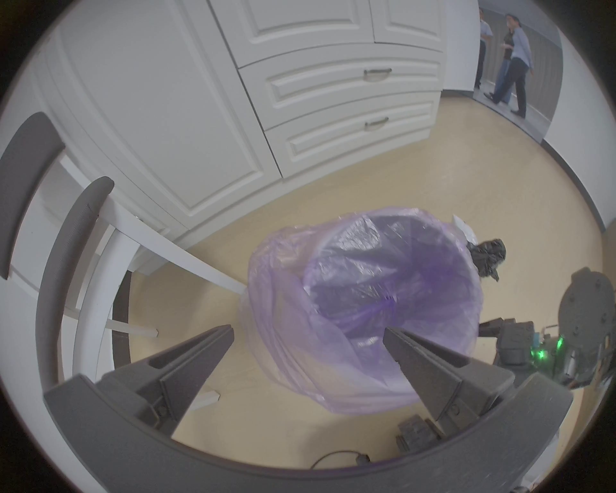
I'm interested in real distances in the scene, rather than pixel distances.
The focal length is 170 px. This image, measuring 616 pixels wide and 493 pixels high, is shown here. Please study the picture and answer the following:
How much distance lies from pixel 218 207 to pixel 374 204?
1.763ft

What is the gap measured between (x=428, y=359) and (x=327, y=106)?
1.917ft

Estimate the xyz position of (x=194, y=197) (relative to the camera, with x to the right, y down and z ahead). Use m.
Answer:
(-0.363, -0.161, 0.467)

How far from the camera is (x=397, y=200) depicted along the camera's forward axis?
51.3 cm

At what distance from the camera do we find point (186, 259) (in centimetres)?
22.6

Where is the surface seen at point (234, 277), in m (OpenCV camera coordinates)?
(-0.234, 0.100, 0.511)

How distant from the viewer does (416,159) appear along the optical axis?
58.9 cm

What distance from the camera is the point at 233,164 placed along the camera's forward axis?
1.458 ft

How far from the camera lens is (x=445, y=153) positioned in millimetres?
577

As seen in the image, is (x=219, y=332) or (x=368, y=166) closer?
(x=219, y=332)

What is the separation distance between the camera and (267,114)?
14.44 inches

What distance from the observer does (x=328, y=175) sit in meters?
0.637

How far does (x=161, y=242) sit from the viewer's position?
18.3 centimetres

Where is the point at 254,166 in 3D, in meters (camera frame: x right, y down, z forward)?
(-0.163, -0.255, 0.480)

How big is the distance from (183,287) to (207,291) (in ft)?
0.454

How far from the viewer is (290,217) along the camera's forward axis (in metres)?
0.576

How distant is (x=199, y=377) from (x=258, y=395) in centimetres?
42.8

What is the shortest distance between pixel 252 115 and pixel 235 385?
72.8 cm

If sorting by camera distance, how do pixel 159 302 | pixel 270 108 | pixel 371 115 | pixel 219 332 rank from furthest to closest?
1. pixel 159 302
2. pixel 371 115
3. pixel 270 108
4. pixel 219 332

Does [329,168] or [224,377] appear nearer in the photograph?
[224,377]

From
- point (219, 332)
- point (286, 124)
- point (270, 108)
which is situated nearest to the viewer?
point (219, 332)

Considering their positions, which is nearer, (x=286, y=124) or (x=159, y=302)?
(x=286, y=124)

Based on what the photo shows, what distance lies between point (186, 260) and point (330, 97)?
54.7 centimetres
